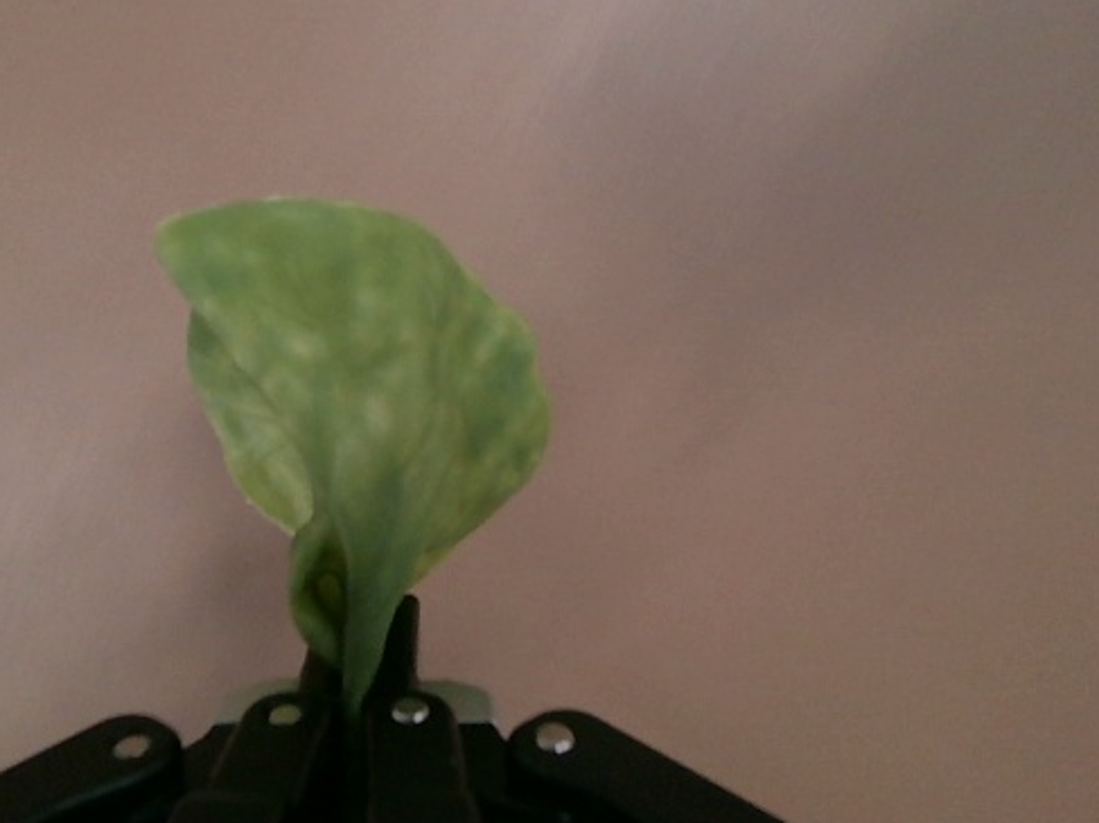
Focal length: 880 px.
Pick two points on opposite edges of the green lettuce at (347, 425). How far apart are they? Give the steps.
Real size ≈ 8.1 cm
Opposite edges: (234, 475), (534, 344)
Size in pixels = √((534 − 234)² + (475 − 344)²) = 327 px
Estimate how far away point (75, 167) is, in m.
0.289
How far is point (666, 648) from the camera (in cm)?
30.0
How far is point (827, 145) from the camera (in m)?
0.276
